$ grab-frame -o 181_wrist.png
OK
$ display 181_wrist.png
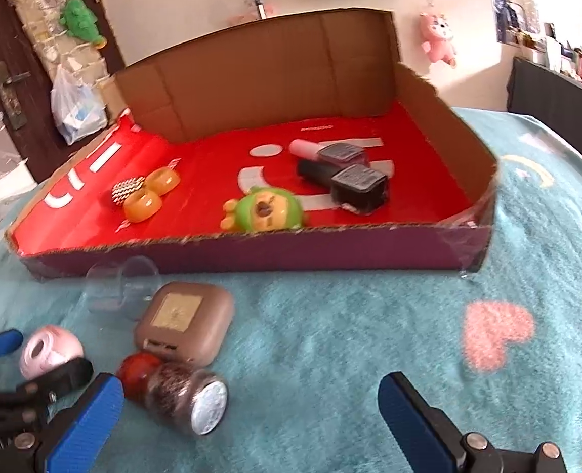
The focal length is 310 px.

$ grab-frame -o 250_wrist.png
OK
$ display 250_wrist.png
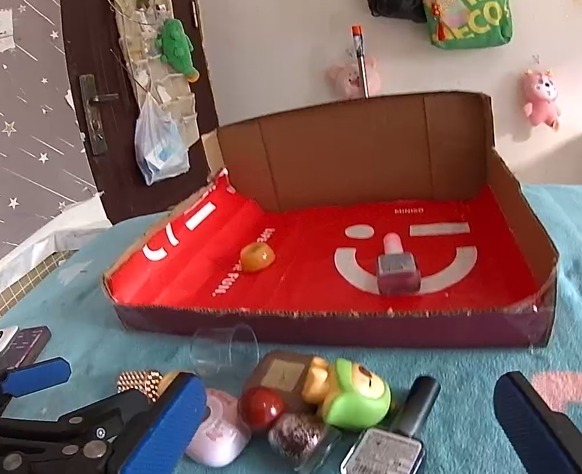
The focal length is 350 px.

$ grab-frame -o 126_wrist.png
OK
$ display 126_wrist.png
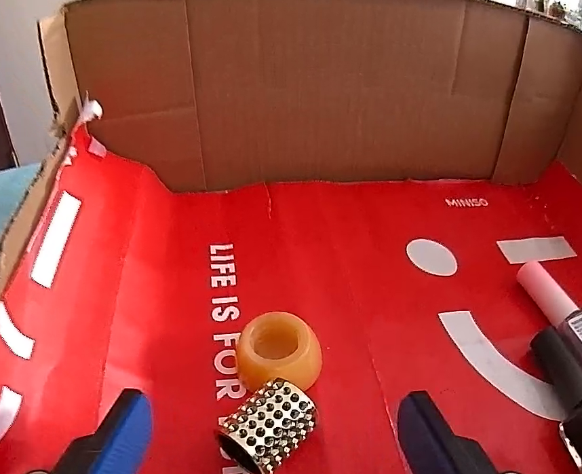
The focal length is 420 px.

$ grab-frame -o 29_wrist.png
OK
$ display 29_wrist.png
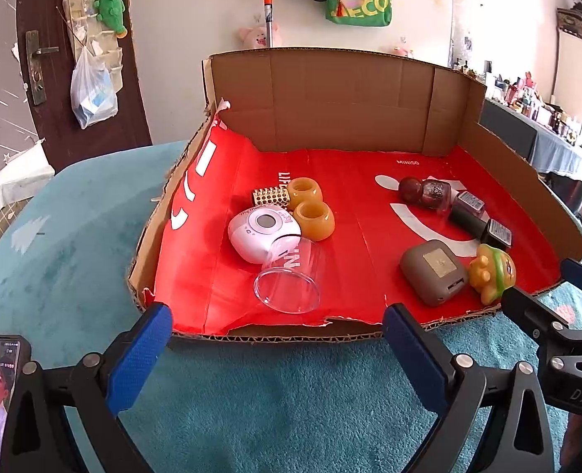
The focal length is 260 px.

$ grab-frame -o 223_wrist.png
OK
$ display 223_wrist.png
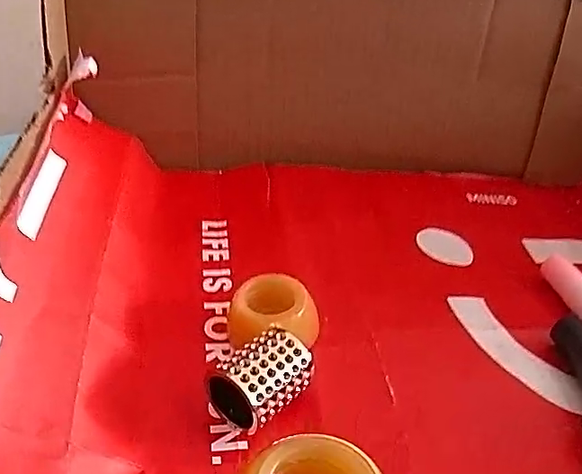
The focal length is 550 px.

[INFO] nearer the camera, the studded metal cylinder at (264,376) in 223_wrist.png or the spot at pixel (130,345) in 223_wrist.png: the studded metal cylinder at (264,376) in 223_wrist.png
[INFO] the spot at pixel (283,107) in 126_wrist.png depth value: 246 mm
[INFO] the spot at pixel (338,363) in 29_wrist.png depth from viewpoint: 138 mm
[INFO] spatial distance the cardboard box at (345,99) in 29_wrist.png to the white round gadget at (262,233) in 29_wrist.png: 214 mm
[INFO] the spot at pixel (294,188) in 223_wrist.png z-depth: 317 mm
